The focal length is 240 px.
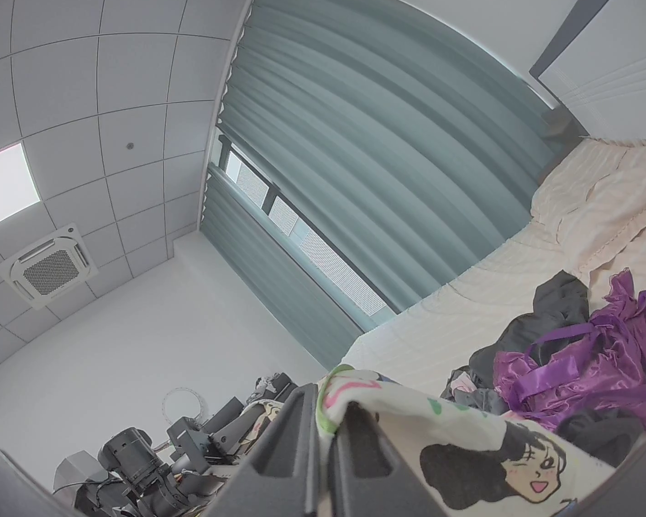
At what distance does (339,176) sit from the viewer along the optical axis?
1.71 m

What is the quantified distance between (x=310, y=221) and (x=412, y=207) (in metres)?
0.92

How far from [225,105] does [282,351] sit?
2933 millimetres

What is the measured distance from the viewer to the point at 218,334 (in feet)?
9.67

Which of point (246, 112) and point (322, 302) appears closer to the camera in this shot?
point (246, 112)

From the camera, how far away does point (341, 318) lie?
2.39m

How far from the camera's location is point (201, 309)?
3032 mm

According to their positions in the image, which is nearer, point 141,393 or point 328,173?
point 328,173

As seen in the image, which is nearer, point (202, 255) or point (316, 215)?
point (316, 215)

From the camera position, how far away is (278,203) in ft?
7.74

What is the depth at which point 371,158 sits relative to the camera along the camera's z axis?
1510 mm

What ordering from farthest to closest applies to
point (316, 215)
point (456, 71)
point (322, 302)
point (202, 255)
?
point (202, 255)
point (322, 302)
point (316, 215)
point (456, 71)

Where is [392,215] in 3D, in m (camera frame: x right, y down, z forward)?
(0.486, -0.298, 1.613)

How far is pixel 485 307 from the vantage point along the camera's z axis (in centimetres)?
74.2

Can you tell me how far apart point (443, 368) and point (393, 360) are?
0.39 m

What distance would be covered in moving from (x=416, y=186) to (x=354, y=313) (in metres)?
1.32

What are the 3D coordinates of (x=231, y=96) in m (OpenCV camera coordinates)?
(-0.865, -1.558, 1.917)

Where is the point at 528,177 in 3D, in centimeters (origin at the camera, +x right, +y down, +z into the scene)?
(116.4, -46.3, 104.8)

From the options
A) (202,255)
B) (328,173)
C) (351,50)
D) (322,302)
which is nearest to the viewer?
(351,50)

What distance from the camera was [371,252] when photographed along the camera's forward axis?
6.081 ft

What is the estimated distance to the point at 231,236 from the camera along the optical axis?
2.93 metres

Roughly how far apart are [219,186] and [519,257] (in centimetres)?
284.9

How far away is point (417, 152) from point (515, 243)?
0.79m
